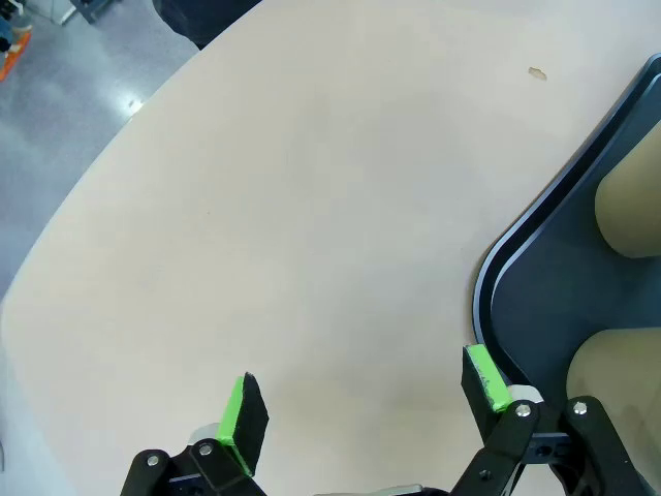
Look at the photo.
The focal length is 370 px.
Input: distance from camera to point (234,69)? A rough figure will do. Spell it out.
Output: Twenty-nine centimetres.
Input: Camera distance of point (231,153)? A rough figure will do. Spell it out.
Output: Twenty-eight centimetres.
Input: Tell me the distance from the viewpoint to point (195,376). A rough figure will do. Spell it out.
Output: Twenty-six centimetres.
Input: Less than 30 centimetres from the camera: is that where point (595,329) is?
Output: Yes.
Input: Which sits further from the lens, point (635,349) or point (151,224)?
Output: Point (151,224).
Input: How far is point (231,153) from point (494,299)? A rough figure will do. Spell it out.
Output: Twenty-two centimetres.
